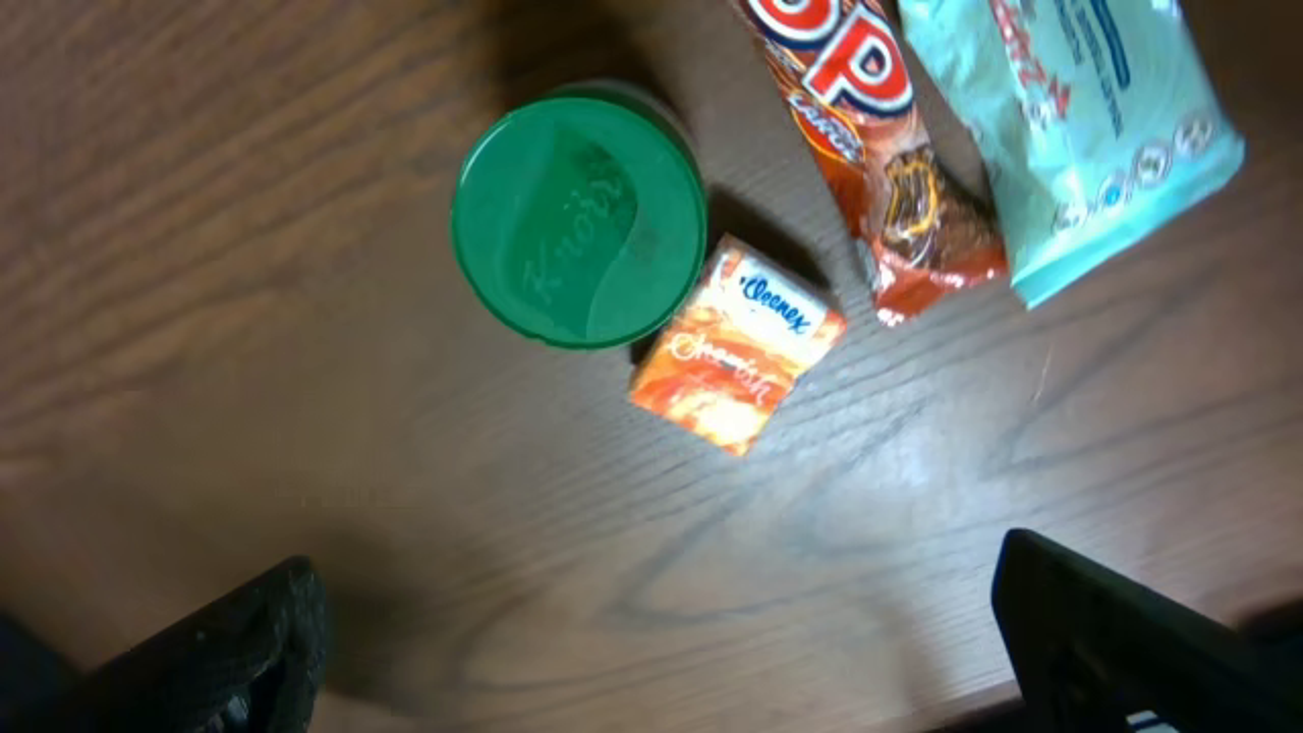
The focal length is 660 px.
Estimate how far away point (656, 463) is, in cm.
29.6
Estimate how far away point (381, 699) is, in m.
0.37
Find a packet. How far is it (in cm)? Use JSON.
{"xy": [1069, 78], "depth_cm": 18.6}
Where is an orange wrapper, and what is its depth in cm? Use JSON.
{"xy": [754, 332], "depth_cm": 23.1}
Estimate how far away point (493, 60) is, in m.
0.23
